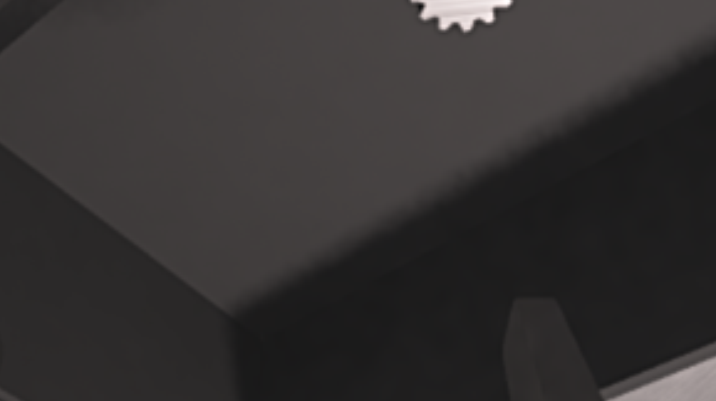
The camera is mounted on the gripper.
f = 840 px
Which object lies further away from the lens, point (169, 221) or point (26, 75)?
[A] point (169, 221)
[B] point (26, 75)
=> [A] point (169, 221)
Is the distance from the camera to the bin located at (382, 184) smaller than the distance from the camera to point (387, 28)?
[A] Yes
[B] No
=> [B] No
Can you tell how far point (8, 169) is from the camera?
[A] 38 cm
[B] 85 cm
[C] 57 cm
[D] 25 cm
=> [D] 25 cm
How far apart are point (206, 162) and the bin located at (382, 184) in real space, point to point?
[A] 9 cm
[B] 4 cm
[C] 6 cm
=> [C] 6 cm
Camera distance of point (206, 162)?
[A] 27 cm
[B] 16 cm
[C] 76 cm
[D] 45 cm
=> [A] 27 cm
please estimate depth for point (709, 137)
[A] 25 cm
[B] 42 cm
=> [A] 25 cm
